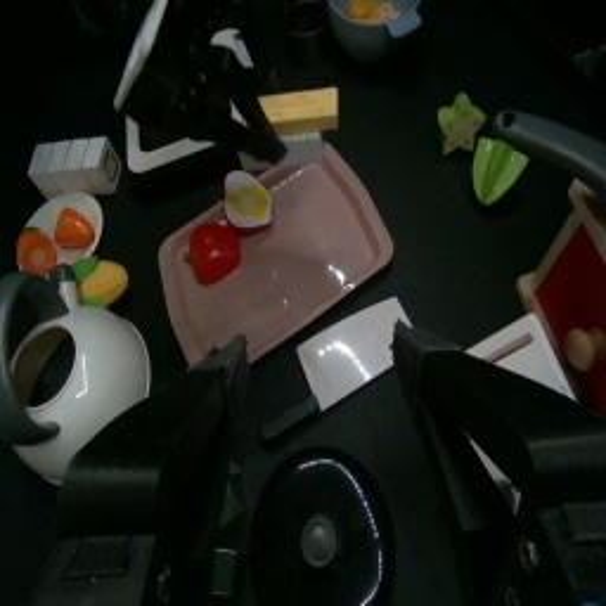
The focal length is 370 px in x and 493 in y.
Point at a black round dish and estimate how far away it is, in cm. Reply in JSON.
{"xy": [320, 533], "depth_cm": 27.4}
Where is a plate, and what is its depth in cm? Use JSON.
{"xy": [297, 249], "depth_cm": 39.2}
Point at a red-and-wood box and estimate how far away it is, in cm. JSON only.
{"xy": [581, 297], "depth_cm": 28.5}
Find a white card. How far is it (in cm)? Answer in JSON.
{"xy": [368, 360], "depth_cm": 34.0}
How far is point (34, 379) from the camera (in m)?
0.338
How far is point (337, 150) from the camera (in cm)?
44.3
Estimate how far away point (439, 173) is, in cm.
41.3
